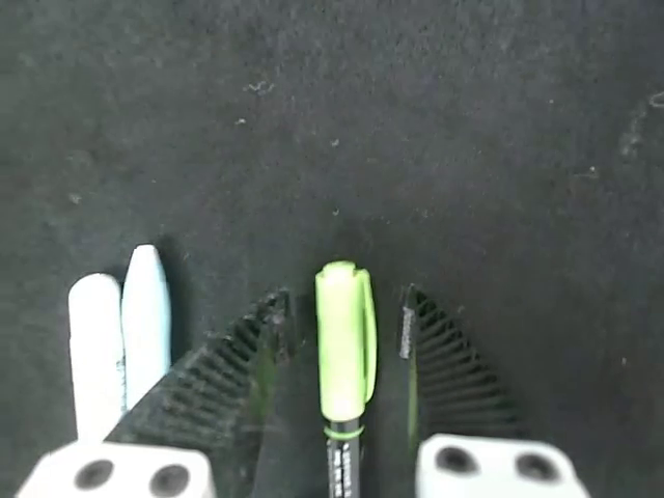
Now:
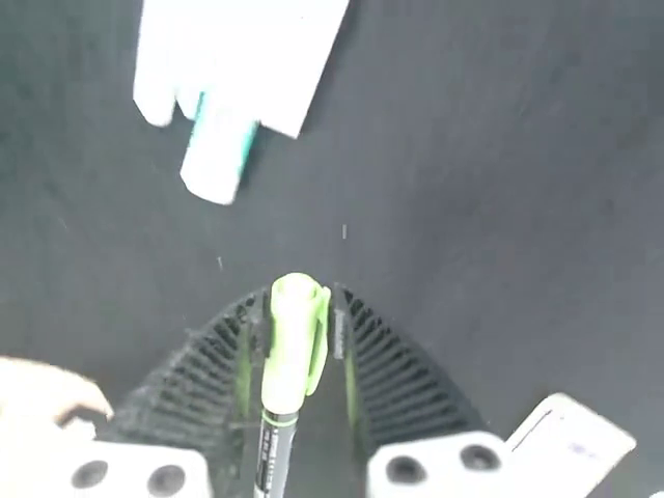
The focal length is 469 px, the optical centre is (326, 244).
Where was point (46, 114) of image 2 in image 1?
out of view
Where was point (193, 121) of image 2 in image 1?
out of view
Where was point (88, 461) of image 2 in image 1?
on the gripper
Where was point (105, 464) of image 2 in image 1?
on the gripper
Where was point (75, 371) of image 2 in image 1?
out of view
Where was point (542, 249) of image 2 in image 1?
out of view
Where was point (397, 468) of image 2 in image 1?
on the gripper
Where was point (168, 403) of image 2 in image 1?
on the gripper
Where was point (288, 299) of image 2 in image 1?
moved
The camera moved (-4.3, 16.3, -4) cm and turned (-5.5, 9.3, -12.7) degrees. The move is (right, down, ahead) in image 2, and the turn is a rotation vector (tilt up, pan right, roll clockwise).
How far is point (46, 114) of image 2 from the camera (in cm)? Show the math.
Match in image 1: out of view, so can't triangulate
Depth by eye: about 19.2 cm
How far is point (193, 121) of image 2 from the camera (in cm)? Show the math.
Match in image 1: out of view, so can't triangulate
Depth by eye: about 19.9 cm
